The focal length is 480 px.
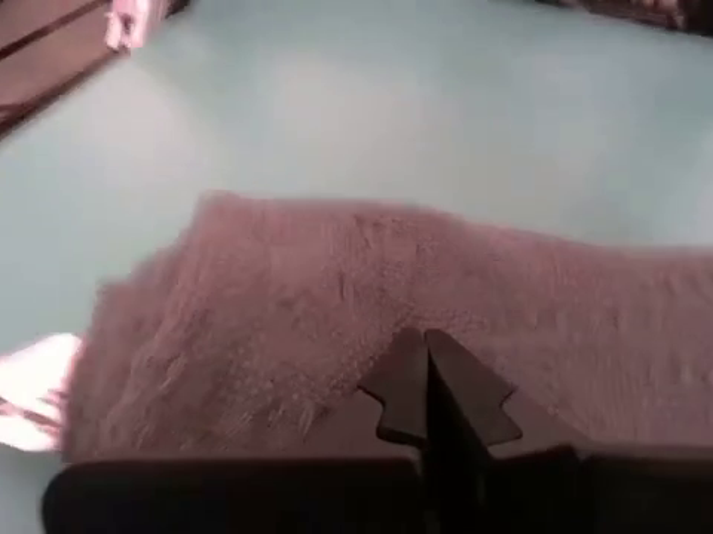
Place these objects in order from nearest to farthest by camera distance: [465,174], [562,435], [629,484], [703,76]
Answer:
1. [629,484]
2. [562,435]
3. [465,174]
4. [703,76]

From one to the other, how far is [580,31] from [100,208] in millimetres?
322

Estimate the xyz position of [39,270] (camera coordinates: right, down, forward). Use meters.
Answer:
(-0.103, 0.001, 0.159)

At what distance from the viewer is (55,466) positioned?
121 millimetres

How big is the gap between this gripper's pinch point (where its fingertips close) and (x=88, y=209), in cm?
13.8

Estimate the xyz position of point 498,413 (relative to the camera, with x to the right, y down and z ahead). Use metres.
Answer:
(0.020, 0.020, 0.067)

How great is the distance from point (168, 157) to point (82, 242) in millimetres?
54

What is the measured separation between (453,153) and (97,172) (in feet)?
0.494

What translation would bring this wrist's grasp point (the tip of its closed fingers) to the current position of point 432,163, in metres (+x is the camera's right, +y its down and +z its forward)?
(0.021, -0.065, 0.107)

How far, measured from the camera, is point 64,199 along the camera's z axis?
0.595 feet

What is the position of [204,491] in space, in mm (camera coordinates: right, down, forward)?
(-11, 16, 35)

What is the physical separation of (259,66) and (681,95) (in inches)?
9.63

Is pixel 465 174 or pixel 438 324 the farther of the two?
pixel 465 174

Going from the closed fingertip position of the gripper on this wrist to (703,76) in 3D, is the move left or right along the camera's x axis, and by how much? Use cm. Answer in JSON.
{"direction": "right", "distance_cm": 20.5}

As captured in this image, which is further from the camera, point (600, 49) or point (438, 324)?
point (600, 49)

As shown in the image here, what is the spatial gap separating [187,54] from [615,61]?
10.16 inches

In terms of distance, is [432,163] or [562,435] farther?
[432,163]

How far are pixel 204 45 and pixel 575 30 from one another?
0.247 meters

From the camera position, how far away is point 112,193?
0.186 meters

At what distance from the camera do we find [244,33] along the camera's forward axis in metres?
0.288

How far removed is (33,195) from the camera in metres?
0.181

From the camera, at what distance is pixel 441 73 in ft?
0.887

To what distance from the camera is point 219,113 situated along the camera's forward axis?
0.231m

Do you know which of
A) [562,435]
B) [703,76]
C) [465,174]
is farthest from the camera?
[703,76]

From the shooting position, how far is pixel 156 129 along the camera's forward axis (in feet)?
0.711

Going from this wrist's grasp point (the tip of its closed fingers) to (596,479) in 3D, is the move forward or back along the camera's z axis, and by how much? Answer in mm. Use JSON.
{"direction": "back", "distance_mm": 73}

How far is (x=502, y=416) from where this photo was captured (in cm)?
6.6
